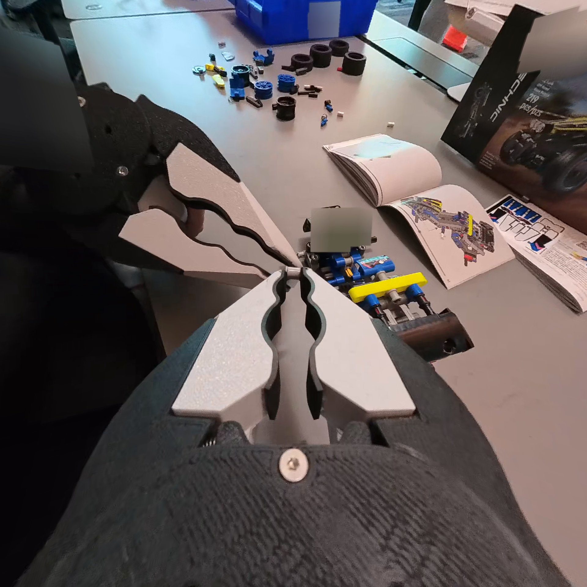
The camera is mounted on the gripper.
The spot at (288, 215): less than 17 centimetres from camera? Reply YES or NO. NO
Distance of the spot at (269, 202) from camera < 17 centimetres? Reply YES or NO. NO
Not the pixel distance, the real one: how far is the spot at (3, 503) from the spot at (79, 275), in cm? No need to be exact. Number only. 16
distance camera the spot at (79, 275)
I need it in cm. No need to be exact. Number only. 22
Report the point-to-point distance between the spot at (187, 42) and the spot at (269, 202). I need it in cm. No need to be exact. Number only. 50
Is the spot at (175, 486) nearer the camera than the spot at (480, 203) is? Reply YES or NO. YES
What's the range from the camera to the spot at (3, 503), in cm? No need to be exact. Number only. 14
How far away does the spot at (187, 42) sit from the point where this was shot, in cm? No need to be exact. Number only. 51
